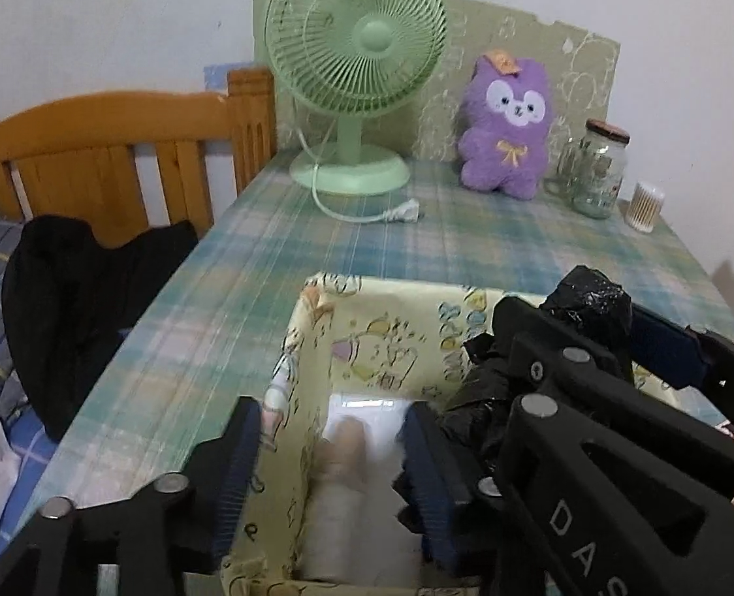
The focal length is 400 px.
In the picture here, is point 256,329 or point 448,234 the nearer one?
point 256,329

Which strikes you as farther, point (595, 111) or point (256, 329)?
point (595, 111)

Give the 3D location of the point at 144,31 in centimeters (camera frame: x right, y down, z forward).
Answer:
(-37.3, -47.3, 50.6)

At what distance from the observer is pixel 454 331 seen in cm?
21.4

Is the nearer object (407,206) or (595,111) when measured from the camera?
(407,206)

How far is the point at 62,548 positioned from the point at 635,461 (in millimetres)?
99

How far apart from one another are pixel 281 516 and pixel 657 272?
54.0 centimetres

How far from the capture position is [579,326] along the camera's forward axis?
0.108 meters

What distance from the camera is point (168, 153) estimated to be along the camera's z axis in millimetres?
640

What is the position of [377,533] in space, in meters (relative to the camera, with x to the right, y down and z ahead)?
(0.008, 0.125, 0.187)

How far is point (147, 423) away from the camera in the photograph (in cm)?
22.9

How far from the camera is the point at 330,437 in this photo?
0.744ft

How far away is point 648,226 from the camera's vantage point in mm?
529

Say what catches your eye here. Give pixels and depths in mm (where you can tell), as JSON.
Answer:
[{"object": "glass jar", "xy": [596, 168]}, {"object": "bag", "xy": [590, 299], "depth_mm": 107}, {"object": "purple plush", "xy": [505, 129], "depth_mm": 503}, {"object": "green fan", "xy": [358, 44], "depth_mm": 352}, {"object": "yellow cartoon-print box", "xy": [377, 348], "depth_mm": 225}, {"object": "swab tub", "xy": [645, 205], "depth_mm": 514}]

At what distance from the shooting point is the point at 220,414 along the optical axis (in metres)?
0.243

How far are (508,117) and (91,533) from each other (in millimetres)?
591

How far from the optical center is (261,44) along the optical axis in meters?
0.531

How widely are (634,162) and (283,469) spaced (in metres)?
0.751
